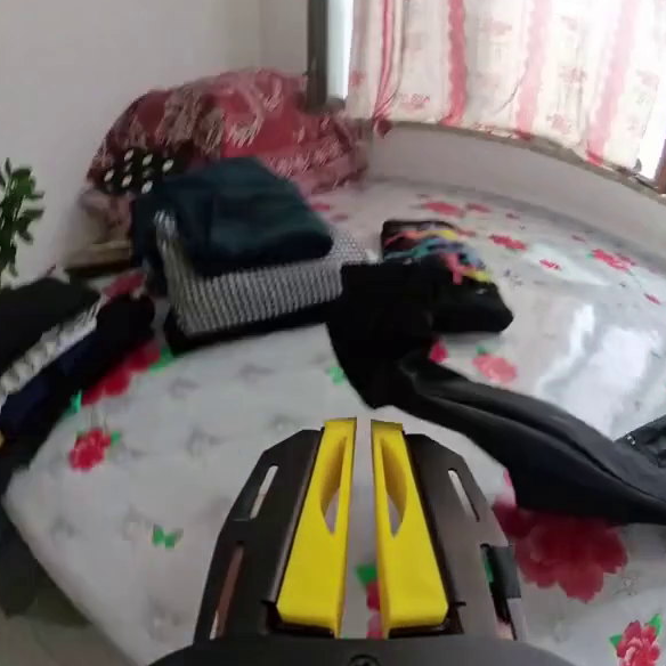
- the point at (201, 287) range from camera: 46.1 cm.
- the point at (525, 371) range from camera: 43.7 cm.
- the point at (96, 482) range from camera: 29.9 cm.
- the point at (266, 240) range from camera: 47.9 cm.
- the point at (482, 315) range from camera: 49.0 cm.
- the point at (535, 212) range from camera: 131.3 cm.
